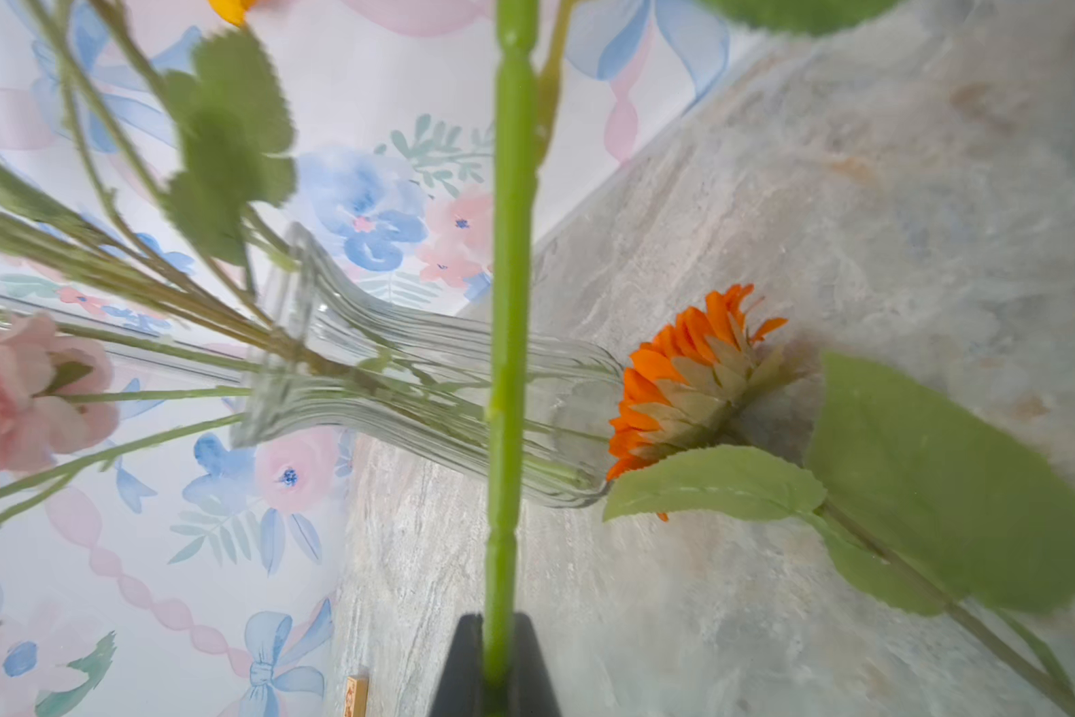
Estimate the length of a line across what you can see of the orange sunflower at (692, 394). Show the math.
Physical size ≈ 4.8 cm
Endpoints: (651, 340), (720, 430)
Apparent size = √((720 − 651)² + (430 − 340)²) = 113 px
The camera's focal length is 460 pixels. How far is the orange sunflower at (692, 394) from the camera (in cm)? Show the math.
Distance = focal length × physical size ÷ apparent size = 460 × 4.8 ÷ 113 = 19.5 cm
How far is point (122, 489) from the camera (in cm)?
61.1
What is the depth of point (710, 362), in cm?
19.9
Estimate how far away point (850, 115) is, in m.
0.231
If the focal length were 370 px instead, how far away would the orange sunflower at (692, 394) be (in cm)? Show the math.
Distance = focal length × physical size ÷ apparent size = 370 × 4.8 ÷ 113 = 15.7 cm
